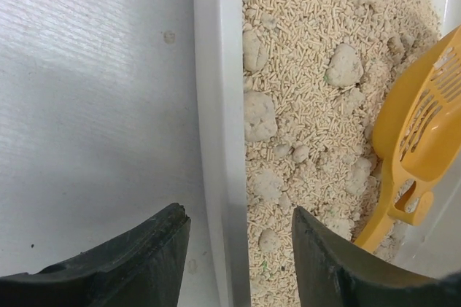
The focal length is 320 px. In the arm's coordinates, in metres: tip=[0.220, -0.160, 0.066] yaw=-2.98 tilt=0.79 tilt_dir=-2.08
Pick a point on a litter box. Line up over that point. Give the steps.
Litter box: at (457, 241)
Spot straight below the gripper: (192, 179)
Gap right in the picture ≈ 0.253 m
Gap up in the picture ≈ -0.094 m
Picture right, in the arm's axes = (cos(yaw), sin(yaw)) = (cos(-2.98), sin(-2.98)) = (-0.987, -0.161)
Picture up, in the arm's axes = (-sin(yaw), cos(yaw)) = (0.161, -0.987)
Move = gap right * picture right + gap up * picture up = 0.253 * (-0.987, -0.161) + (-0.094) * (0.161, -0.987) = (-0.265, 0.052) m
New position = tip + move = (0.220, -0.160) + (-0.265, 0.052) = (-0.045, -0.108) m
Distance to move = sqrt((-0.265)^2 + 0.052^2) = 0.270 m
Already lined up (within 0.02 m)? 0.270 >= 0.02, so no
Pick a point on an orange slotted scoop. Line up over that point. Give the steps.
Orange slotted scoop: at (435, 99)
Spot straight below the gripper: (192, 179)
Gap right in the picture ≈ 0.195 m
Gap up in the picture ≈ 0.044 m
Picture right, in the arm's axes = (cos(yaw), sin(yaw)) = (cos(-2.98), sin(-2.98)) = (-0.987, -0.161)
Picture up, in the arm's axes = (-sin(yaw), cos(yaw)) = (0.161, -0.987)
Move = gap right * picture right + gap up * picture up = 0.195 * (-0.987, -0.161) + 0.044 * (0.161, -0.987) = (-0.185, -0.075) m
New position = tip + move = (0.220, -0.160) + (-0.185, -0.075) = (0.035, -0.235) m
Distance to move = sqrt((-0.185)^2 + (-0.075)^2) = 0.200 m
Already lined up (within 0.02 m)? 0.200 >= 0.02, so no
